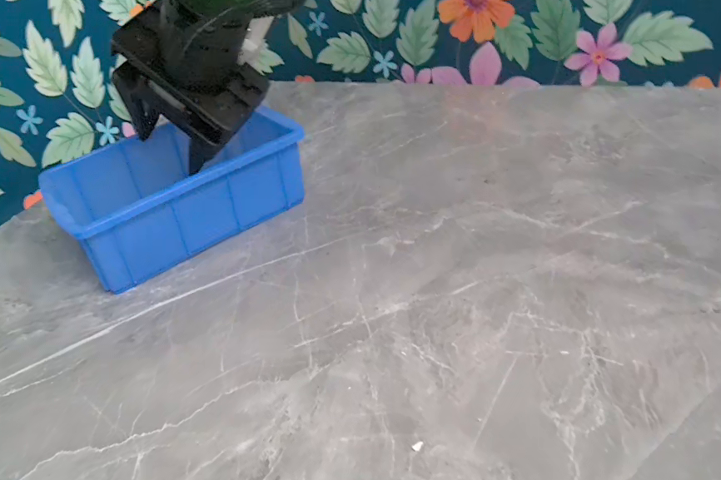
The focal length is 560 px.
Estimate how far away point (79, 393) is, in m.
0.361
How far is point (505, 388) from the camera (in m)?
0.301
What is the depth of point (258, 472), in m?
0.289
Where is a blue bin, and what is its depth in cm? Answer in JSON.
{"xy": [141, 213], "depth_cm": 41.9}
